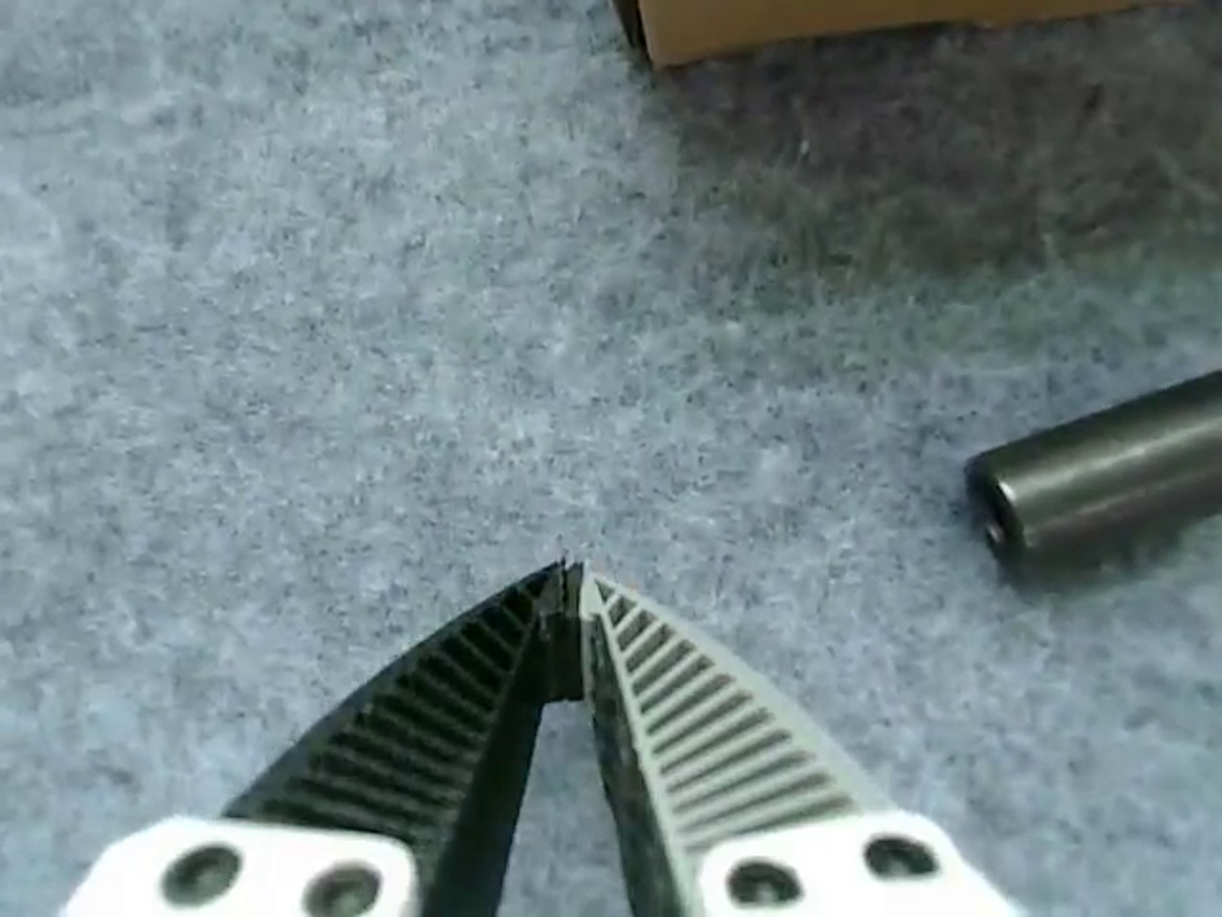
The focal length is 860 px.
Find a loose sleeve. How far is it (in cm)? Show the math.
Location: (1110, 476)
Edges: (1088, 415), (1134, 543)
Size in pixels = √((1134 - 1088)² + (543 - 415)²) = 136 px
Actual size ≈ 1.7 cm
Depth = focal length × actual size / size in pixels = 860 × 1.7 / 136 = 10.8 cm
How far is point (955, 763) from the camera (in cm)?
12.3
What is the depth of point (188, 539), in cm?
14.3
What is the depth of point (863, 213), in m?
0.130
